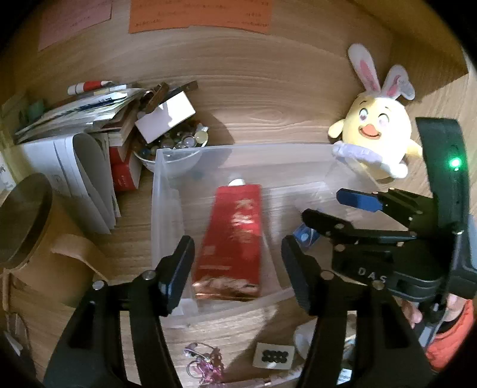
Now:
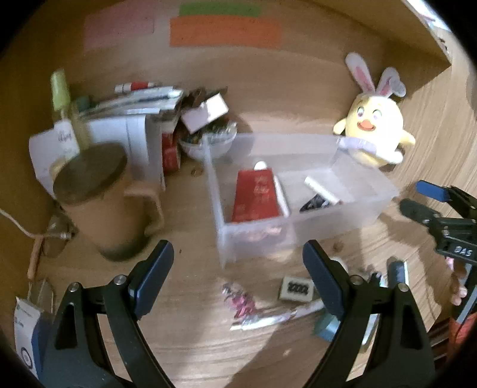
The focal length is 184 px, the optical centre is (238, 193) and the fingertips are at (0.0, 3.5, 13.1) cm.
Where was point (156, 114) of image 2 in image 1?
[91, 128]
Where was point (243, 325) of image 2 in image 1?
out of view
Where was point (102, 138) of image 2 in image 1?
[38, 163]
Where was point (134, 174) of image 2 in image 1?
[73, 210]
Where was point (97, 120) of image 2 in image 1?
[28, 143]
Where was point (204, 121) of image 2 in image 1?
[165, 128]
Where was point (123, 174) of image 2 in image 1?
[47, 225]
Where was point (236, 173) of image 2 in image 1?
[208, 193]
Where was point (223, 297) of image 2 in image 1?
[187, 360]
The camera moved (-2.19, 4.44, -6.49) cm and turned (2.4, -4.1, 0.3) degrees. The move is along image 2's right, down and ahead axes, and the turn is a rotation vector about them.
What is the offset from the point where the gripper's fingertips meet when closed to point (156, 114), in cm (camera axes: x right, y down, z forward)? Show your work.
Match in image 1: (91, 128)
Lens distortion: too large to triangulate
Estimated depth ≈ 19.2 cm
Right of the camera ≈ -10.0 cm
Down from the camera ≈ -9.5 cm
From the fingertips = (right, down, depth) − fingertips = (-10.0, -9.5, 19.2) − (0.0, 3.5, 13.1) = (-10.0, -13.0, 6.1) cm
Between the fingers? no
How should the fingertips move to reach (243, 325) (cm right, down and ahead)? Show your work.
Match in image 1: out of view, so can't triangulate
Estimated depth ≈ 14.1 cm
Right of the camera ≈ 0.4 cm
Down from the camera ≈ 12.5 cm
From the fingertips = (right, down, depth) − fingertips = (0.4, 12.5, 14.1) − (0.0, 3.5, 13.1) = (0.4, 9.0, 1.0) cm
Between the fingers? no
